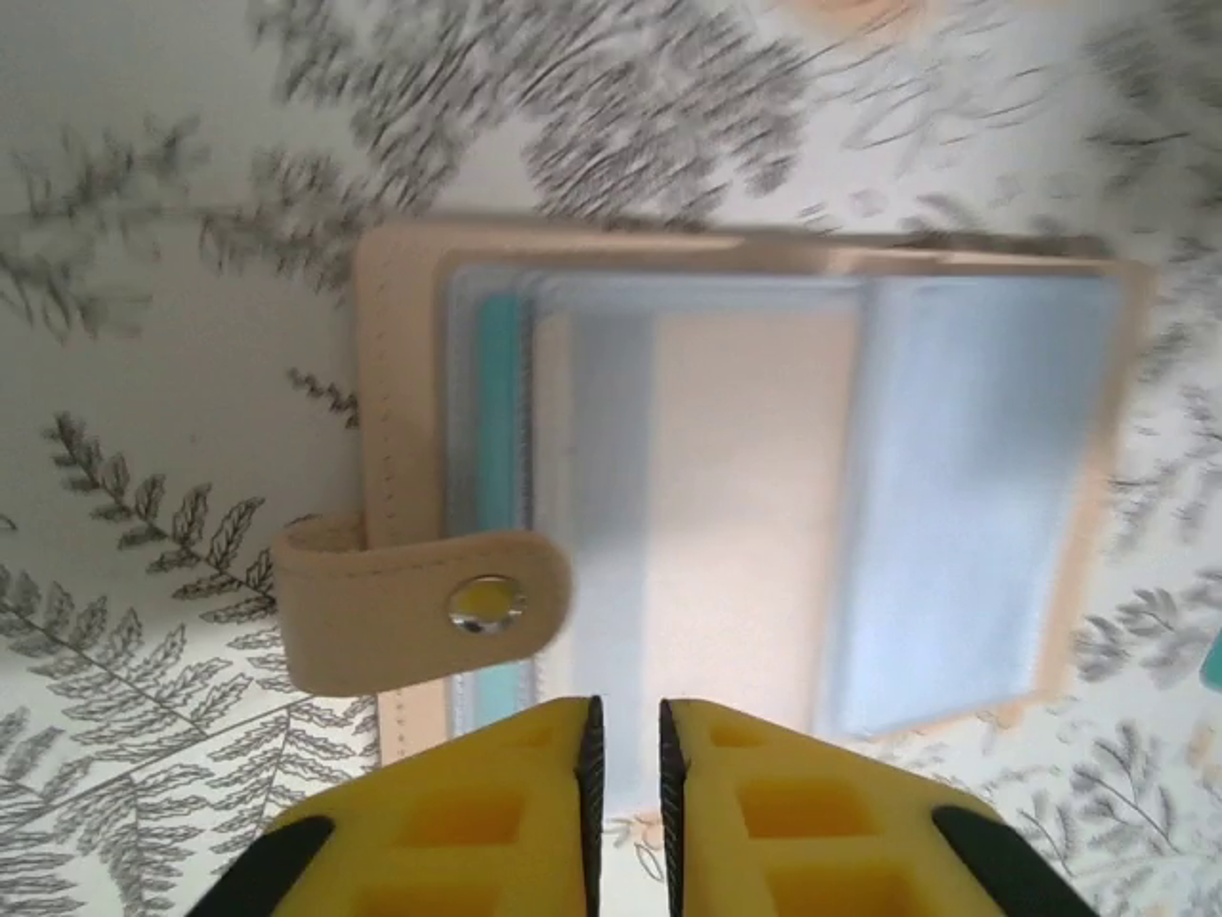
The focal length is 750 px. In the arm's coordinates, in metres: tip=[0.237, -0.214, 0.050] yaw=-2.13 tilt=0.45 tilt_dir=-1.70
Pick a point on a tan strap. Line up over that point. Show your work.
Tan strap: pixel (367, 625)
Spot straight below the gripper: (547, 618)
Offset right in the picture ≈ -0.029 m
Offset up in the picture ≈ 0.012 m
Picture right, in the arm's axes = (cos(yaw), sin(yaw)) = (cos(-2.13), sin(-2.13)) = (-0.531, -0.848)
Picture up, in the arm's axes = (-sin(yaw), cos(yaw)) = (0.848, -0.531)
Move = offset right * picture right + offset up * picture up = -0.029 * (-0.531, -0.848) + 0.012 * (0.848, -0.531) = (0.026, 0.018) m
Goal = tip + move = (0.237, -0.214) + (0.026, 0.018) = (0.263, -0.196) m
Length of the move = sqrt(0.026^2 + 0.018^2) = 0.032 m
Lined up already (within 0.02 m)? 0.032 >= 0.02, so no
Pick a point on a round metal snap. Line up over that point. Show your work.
Round metal snap: pixel (485, 602)
Spot straight below the gripper: (547, 618)
Offset right in the picture ≈ -0.014 m
Offset up in the picture ≈ 0.015 m
Picture right, in the arm's axes = (cos(yaw), sin(yaw)) = (cos(-2.13), sin(-2.13)) = (-0.531, -0.848)
Picture up, in the arm's axes = (-sin(yaw), cos(yaw)) = (0.848, -0.531)
Move = offset right * picture right + offset up * picture up = -0.014 * (-0.531, -0.848) + 0.015 * (0.848, -0.531) = (0.020, 0.004) m
Goal = tip + move = (0.237, -0.214) + (0.020, 0.004) = (0.257, -0.210) m
Length of the move = sqrt(0.020^2 + 0.004^2) = 0.02040 m
Lined up already (within 0.02 m)? 0.02040 >= 0.02, so no
